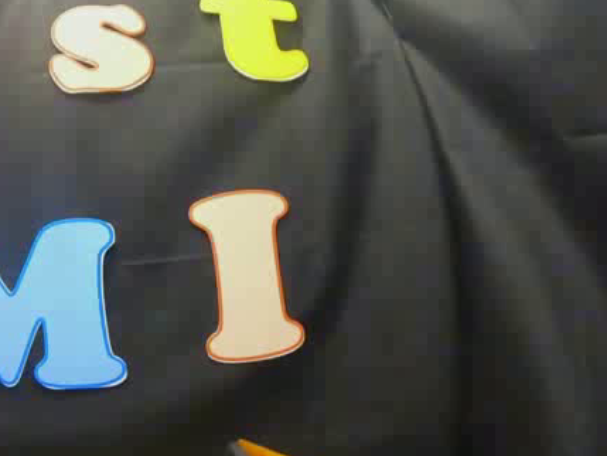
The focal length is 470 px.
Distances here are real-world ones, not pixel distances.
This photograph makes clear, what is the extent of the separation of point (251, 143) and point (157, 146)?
0.162 metres

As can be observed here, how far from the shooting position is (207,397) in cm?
66.5

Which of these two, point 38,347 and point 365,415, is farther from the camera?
point 365,415

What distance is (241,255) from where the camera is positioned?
723 mm

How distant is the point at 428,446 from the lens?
2.545 feet

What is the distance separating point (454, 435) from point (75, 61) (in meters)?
1.067

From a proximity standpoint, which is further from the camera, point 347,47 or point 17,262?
point 347,47

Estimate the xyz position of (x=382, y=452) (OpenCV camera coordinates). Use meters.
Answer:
(0.191, 0.446, 0.749)

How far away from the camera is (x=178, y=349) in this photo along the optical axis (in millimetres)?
661

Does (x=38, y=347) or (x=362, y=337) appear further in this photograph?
(x=362, y=337)

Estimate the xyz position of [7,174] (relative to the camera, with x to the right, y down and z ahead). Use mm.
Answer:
(-455, -106, 598)

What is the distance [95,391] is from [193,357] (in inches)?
6.53

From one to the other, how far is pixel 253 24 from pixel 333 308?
61.6 cm

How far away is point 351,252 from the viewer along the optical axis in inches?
31.00

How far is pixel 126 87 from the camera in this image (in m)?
0.704

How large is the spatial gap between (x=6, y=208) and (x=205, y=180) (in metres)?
0.329

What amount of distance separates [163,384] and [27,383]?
0.712ft

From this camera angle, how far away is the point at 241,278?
28.21 inches

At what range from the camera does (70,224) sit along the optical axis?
0.624m

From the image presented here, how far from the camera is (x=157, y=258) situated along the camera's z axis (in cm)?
67.1

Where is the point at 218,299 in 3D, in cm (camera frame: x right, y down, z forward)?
(-13.2, 12.7, 69.8)
